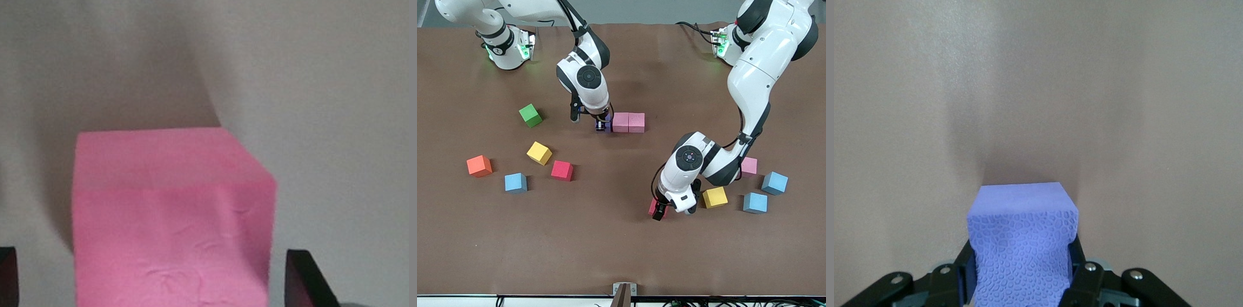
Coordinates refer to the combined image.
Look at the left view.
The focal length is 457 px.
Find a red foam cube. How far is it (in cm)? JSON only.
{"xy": [167, 278], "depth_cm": 12.8}
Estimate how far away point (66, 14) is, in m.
0.17
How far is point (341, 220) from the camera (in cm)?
21.2
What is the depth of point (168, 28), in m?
0.18
